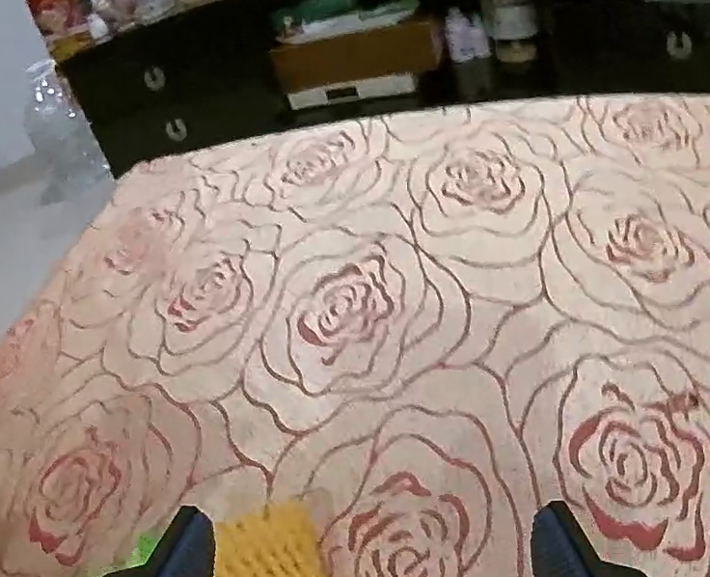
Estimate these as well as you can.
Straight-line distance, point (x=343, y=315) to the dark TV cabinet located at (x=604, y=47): 38.3 inches.
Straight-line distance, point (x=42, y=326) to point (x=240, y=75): 39.9 inches.
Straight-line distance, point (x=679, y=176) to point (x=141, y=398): 13.9 inches.
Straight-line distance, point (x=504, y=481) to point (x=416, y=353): 3.2 inches.
